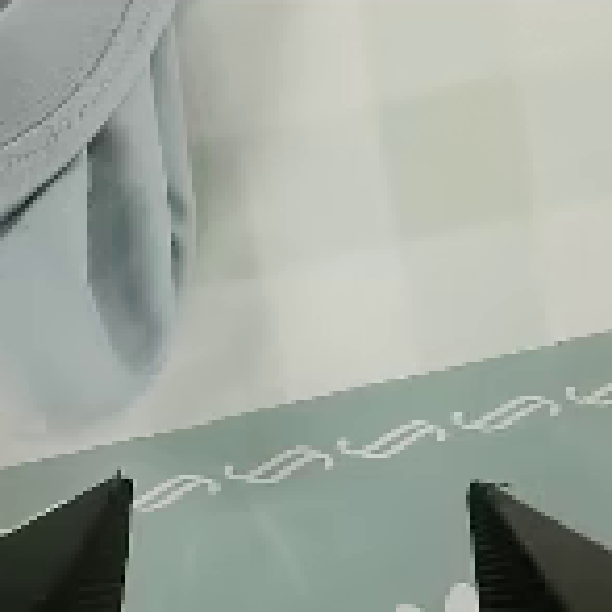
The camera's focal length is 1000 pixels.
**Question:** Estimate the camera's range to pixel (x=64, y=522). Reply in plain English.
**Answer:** Pixel (x=64, y=522) is at a depth of 10.4 cm.

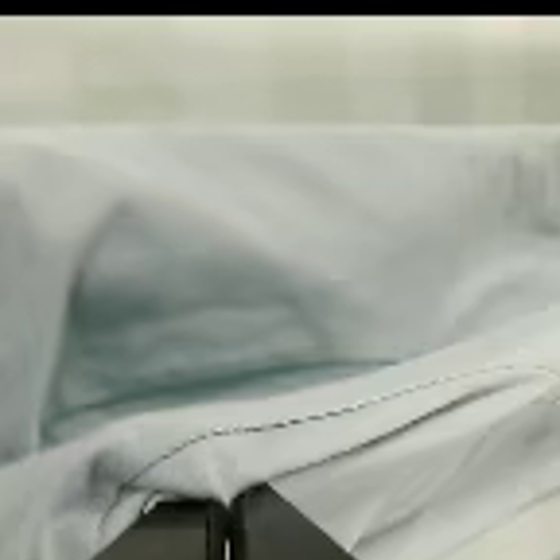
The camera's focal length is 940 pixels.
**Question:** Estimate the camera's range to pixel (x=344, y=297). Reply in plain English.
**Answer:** Pixel (x=344, y=297) is at a depth of 34.2 cm.

